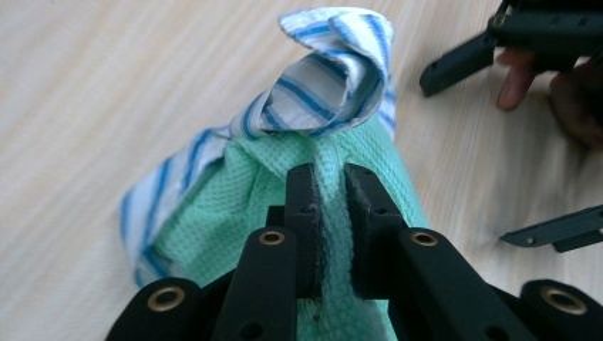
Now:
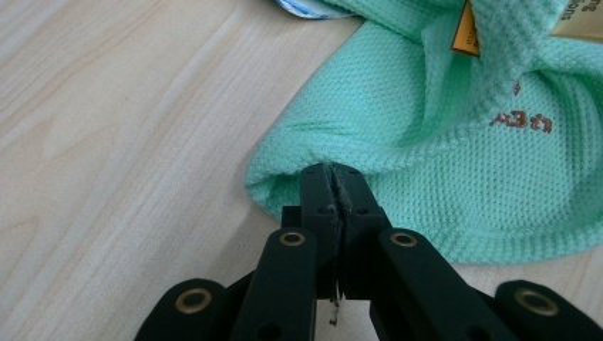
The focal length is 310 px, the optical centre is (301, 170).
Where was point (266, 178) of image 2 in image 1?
moved
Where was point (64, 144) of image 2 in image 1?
out of view
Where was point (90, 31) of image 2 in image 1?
out of view
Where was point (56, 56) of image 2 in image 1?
out of view
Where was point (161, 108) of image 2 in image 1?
out of view
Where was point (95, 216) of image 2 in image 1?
out of view
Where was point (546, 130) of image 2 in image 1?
out of view
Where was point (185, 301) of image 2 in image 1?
on the gripper
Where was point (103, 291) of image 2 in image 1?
out of view
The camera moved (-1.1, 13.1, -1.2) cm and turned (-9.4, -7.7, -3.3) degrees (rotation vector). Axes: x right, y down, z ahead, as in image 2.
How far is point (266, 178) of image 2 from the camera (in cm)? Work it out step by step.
In image 1: it moved, so can't triangulate
Depth by eye ≈ 9.4 cm
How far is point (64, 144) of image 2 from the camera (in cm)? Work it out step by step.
In image 1: out of view, so can't triangulate
Depth by eye ≈ 11.5 cm
